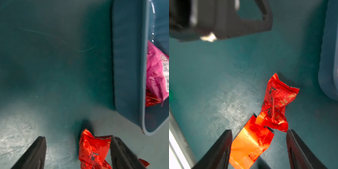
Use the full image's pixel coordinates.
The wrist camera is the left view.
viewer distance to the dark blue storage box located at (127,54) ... 6.4 inches
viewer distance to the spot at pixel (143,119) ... 6.6 inches
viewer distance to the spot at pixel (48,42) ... 5.1 inches
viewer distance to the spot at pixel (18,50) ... 4.5 inches
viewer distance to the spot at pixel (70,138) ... 6.9 inches
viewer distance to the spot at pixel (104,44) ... 7.3 inches
